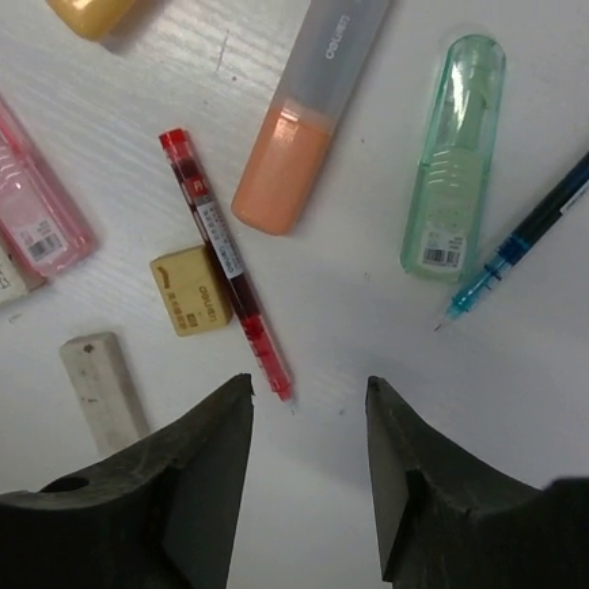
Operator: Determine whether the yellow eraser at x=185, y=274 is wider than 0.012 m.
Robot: yes
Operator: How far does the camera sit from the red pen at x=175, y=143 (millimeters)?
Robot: about 193 mm
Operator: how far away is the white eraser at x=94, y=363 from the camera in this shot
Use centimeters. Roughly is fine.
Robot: about 22 cm
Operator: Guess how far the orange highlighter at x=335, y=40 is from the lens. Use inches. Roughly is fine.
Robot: about 7 in
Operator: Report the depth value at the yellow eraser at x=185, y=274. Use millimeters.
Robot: about 204 mm
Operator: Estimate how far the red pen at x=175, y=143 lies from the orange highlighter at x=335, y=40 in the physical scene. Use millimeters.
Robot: about 67 mm
